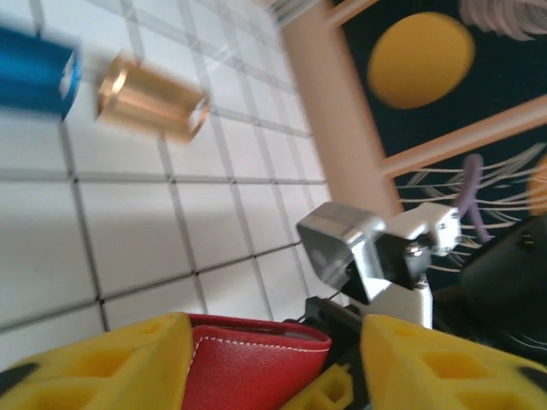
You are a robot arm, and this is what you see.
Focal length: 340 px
how far away is the surface at (339,78) from the camera in this shot
Give it in meters. Tell me briefly.
The camera is 0.729 meters from the surface at (339,78).

Please report the distance between the lens and the surface at (158,354). Give it in meters. Tell me briefly.
Roughly 0.068 meters.

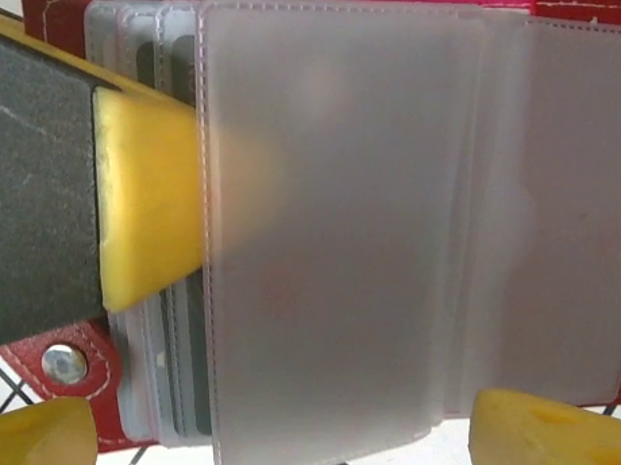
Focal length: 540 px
how far away is the surface at (159,68) from the camera in this shot
Give it in meters. Tell me briefly.
The camera is 0.093 meters from the surface at (159,68).

Please report the distance between the lens and the surface at (278,101). Give it in meters. Tell me briefly.
Roughly 0.093 meters.

